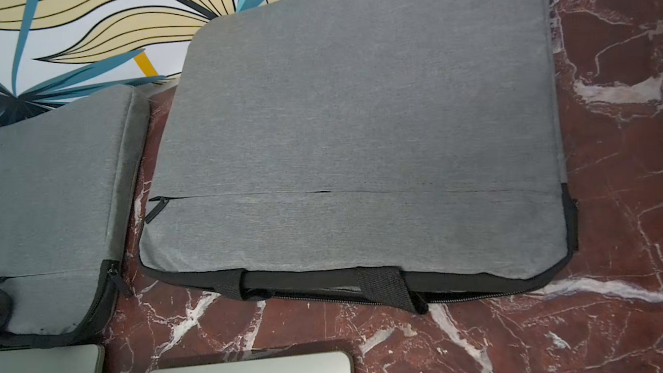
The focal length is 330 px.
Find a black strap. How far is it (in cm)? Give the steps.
Pixel: (382, 284)
Edge pixels: (387, 305), (397, 268)
Size in the image = √((397 − 387)² + (305 − 268)²) = 38 px
Physical size ≈ 2.8 cm
Distance = focal length × physical size ÷ size in the image = 330 × 2.8 ÷ 38 = 24.3 cm
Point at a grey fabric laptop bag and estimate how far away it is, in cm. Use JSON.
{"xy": [359, 173], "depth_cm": 28.6}
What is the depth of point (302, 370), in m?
0.276
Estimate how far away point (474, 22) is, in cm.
29.6
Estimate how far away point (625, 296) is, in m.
0.230
